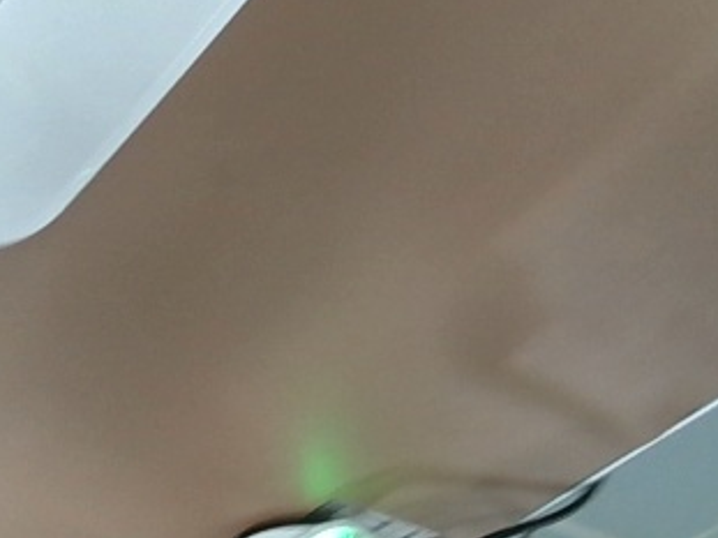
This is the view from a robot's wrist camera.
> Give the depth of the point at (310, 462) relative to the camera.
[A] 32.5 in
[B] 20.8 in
A
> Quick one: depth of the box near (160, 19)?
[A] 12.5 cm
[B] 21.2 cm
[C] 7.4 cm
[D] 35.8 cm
D
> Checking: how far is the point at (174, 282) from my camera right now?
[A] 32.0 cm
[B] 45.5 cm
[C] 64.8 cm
C
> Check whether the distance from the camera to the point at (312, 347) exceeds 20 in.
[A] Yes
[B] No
A
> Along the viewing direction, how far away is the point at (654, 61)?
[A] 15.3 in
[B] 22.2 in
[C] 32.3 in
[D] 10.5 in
B
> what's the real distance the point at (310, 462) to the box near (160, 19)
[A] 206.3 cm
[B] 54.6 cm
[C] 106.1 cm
B
